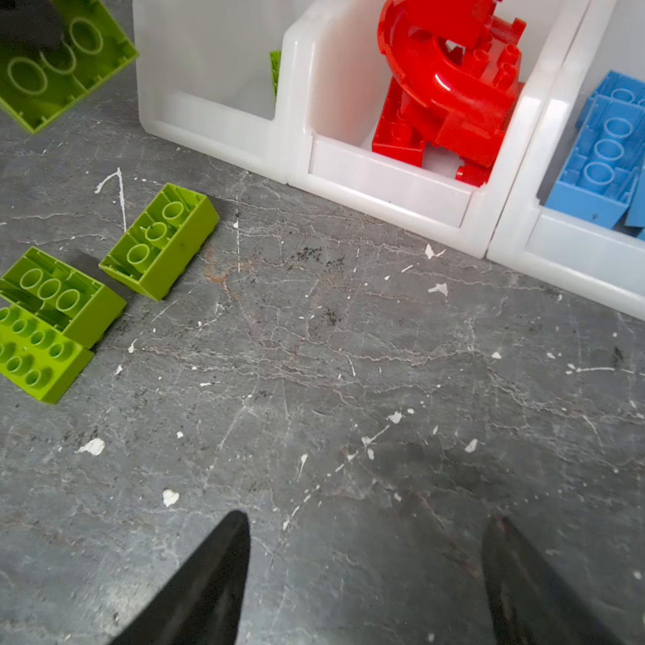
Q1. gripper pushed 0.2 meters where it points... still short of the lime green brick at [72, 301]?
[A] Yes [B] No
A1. [B]

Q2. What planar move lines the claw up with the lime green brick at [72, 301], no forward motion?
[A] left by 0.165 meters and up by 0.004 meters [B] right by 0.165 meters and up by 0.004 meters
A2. [A]

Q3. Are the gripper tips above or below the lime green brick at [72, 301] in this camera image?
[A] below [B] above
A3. [A]

